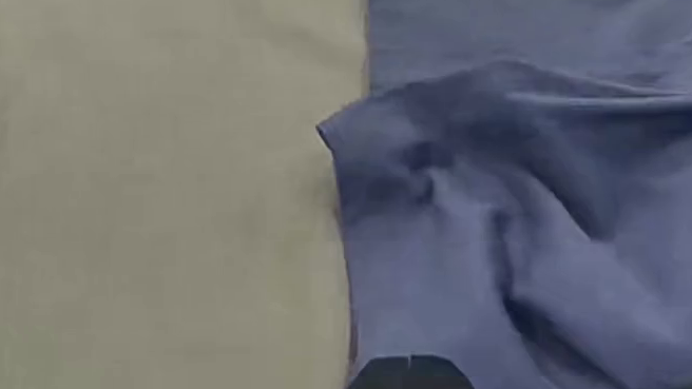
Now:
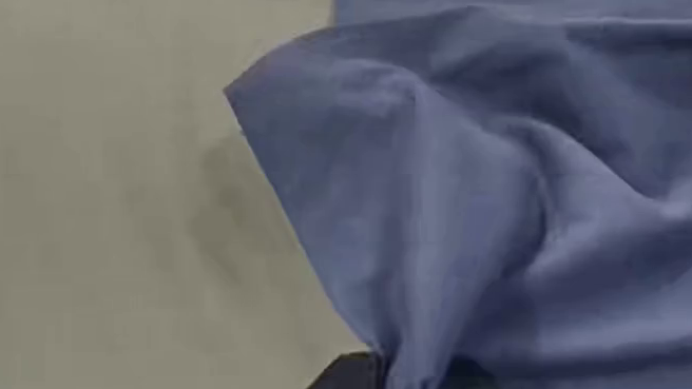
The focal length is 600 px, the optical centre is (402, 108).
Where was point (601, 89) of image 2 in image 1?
[556, 144]
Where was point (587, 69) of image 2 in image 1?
[547, 129]
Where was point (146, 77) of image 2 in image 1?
[221, 116]
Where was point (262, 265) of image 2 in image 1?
[314, 251]
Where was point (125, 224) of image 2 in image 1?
[211, 220]
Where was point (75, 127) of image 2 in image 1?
[165, 149]
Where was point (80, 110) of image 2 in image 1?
[168, 137]
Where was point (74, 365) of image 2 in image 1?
[173, 314]
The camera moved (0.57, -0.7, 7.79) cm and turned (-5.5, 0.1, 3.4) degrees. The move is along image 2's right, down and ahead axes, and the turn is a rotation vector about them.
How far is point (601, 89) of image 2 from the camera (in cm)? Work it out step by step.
Same point in image 1: (556, 144)
Lens distortion: too large to triangulate
Depth by eye ≈ 17.4 cm
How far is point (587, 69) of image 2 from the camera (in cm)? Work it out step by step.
Same point in image 1: (547, 129)
Lens distortion: small
With the camera's turn undone = (547, 129) rotated by (5.5, -0.1, -3.4) degrees = (545, 63)
Parallax in x = 545 − 587 = -42 px
Pixels from centre = 545 − 402 = 143 px
Depth = (focal length × move right − pixels from centre × move ahead) ÷ parallax = (600 × 0.57 − 143 × 7.79) ÷ (-42) = (342 − 1113.97) ÷ (-42) = -771.97 ÷ (-42) = 18.4 cm
